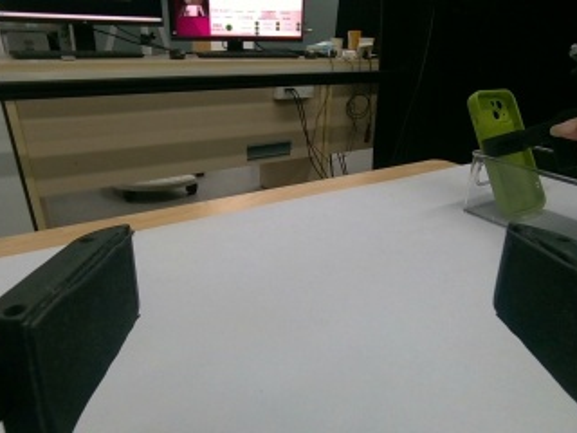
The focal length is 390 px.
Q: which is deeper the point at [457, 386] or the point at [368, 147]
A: the point at [368, 147]
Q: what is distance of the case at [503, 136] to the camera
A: 16.9 in
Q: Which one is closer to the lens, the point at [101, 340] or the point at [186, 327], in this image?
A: the point at [101, 340]
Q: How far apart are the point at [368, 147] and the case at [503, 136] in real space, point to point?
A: 59.0 in
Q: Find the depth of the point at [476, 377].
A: 9.5 in
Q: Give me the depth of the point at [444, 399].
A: 8.8 in
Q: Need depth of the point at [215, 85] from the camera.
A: 43.5 in
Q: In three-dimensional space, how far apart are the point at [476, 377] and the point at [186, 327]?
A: 7.5 in
